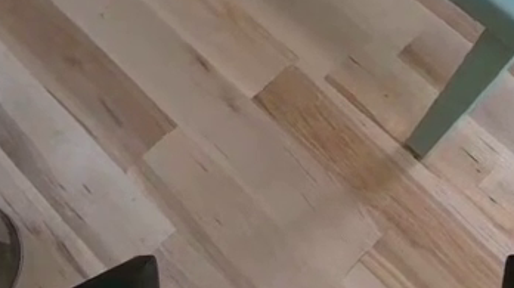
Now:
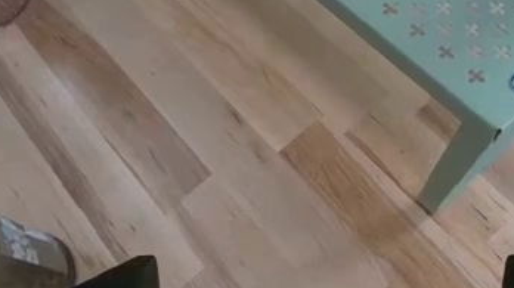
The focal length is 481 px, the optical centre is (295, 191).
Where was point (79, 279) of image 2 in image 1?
[24, 253]
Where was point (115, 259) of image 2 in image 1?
[69, 226]
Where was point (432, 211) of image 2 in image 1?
[421, 155]
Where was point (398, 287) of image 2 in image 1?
[391, 237]
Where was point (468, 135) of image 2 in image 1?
[491, 45]
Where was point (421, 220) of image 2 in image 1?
[410, 165]
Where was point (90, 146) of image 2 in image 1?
[29, 99]
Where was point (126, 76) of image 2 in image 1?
[67, 18]
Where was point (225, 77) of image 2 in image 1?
[184, 19]
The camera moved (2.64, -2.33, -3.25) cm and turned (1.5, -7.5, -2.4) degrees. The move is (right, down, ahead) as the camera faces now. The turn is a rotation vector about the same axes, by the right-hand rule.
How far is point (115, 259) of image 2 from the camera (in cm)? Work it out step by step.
In image 1: (69, 226)
Lens distortion: small
Corrected for the turn = (69, 226) rotated by (-1.5, 7.5, 2.4) degrees = (140, 229)
Parallax in y = 229 - 259 = -30 px
Pixels from centre = 229 - 191 = 38 px
Depth = (focal length × move down - pixels from centre × move ahead) / parallax = (481 × (-2.33) - 38 × (-3.25)) / (-30) = (-1120.73 - (-123.5)) / (-30) = -997.23 / (-30) = 33.2 cm
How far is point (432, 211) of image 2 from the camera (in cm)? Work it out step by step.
In image 1: (421, 155)
Lens distortion: small
Corrected for the turn = (421, 155) rotated by (-1.5, 7.5, 2.4) degrees = (492, 173)
Parallax in x = 492 - 432 = 60 px
Pixels from centre = 492 - 295 = 197 px
Depth = (focal length × move right - pixels from centre × move ahead) / parallax = (481 × 2.64 - 197 × (-3.25)) / 60 = (1269.84 - (-640.25)) / 60 = 1910.09 / 60 = 31.8 cm
